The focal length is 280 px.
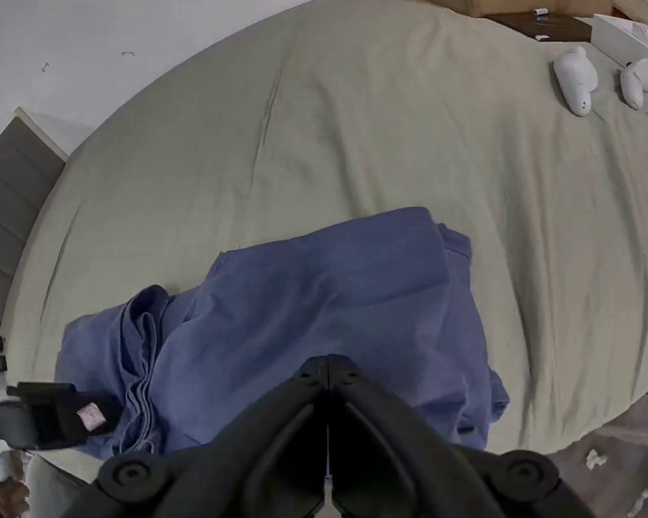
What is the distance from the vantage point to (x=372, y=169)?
0.777 ft

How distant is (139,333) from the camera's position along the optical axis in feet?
0.758

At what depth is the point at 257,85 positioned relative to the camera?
40.5 cm

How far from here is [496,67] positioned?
262mm

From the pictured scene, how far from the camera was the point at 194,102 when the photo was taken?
0.474 metres

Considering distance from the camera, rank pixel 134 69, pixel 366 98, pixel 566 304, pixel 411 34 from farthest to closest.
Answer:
1. pixel 134 69
2. pixel 411 34
3. pixel 366 98
4. pixel 566 304

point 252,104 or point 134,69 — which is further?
point 134,69

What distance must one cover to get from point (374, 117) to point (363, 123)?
16mm

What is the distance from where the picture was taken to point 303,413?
0.244ft

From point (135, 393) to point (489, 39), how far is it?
0.645 meters

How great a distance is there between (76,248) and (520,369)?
0.624 metres

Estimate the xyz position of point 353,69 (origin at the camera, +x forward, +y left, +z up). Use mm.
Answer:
(334, -41, 263)

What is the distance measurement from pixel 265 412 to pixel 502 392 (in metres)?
0.142

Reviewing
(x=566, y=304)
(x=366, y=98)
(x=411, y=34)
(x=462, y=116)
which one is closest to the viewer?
(x=566, y=304)

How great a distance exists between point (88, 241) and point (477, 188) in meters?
0.556

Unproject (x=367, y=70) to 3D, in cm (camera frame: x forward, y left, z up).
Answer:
(32.4, -5.9, 25.4)

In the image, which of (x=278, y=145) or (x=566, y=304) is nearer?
(x=566, y=304)

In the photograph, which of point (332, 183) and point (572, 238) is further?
point (332, 183)

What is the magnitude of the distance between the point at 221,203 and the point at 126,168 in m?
0.343

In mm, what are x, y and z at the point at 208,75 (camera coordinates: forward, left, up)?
(547, 280, 438)

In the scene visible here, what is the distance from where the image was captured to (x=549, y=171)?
0.599 ft

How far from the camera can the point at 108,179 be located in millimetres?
461

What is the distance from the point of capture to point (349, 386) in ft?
0.270
